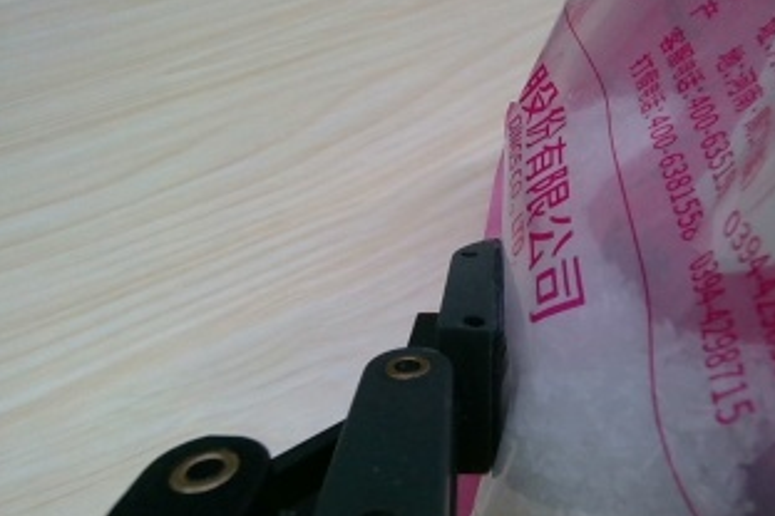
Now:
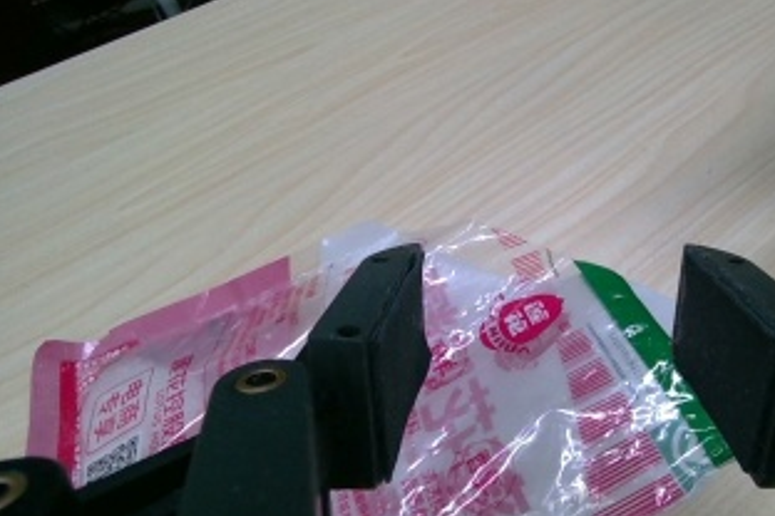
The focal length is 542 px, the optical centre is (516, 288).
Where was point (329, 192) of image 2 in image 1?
[422, 89]
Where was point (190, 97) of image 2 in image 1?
out of view
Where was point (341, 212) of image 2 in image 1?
[438, 112]
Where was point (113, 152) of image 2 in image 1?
[160, 11]
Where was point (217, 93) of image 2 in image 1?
out of view
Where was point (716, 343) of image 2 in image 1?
on the gripper
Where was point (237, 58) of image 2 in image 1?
out of view
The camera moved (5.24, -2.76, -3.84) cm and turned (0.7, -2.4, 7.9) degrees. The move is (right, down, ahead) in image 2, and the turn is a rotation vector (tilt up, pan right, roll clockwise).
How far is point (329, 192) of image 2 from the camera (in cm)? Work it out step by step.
Match in image 1: (422, 89)
Lens distortion: small
Without the rotation = (422, 89) rotated by (-0.7, 2.4, -7.9) degrees = (420, 111)
Parallax in x = 420 − 329 = 91 px
Pixels from centre = 420 − 516 = -96 px
Depth = (focal length × move right − pixels from centre × move ahead) / parallax = (542 × 5.24 − (-96) × (-3.84)) / 91 = (2840.08 − 368.64) / 91 = 2471.44 / 91 = 27.2 cm
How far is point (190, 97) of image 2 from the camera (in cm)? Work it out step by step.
Match in image 1: out of view, so can't triangulate
Depth by eye ≈ 32.3 cm
